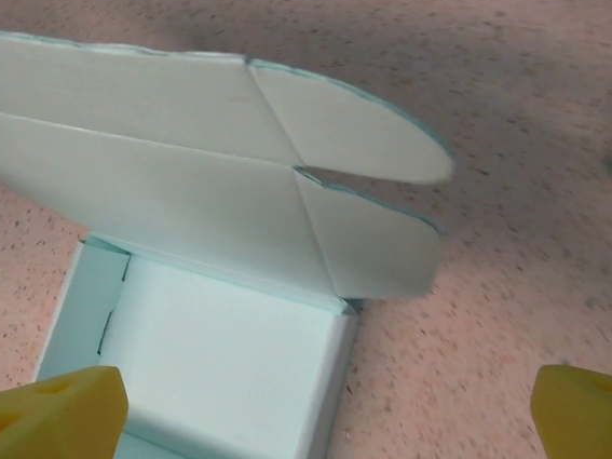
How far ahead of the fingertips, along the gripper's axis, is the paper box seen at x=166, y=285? About 14.2 centimeters.
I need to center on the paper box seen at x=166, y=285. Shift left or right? Left.
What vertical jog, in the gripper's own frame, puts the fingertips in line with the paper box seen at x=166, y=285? Down: 6.8 centimeters.
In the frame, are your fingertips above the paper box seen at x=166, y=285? No.
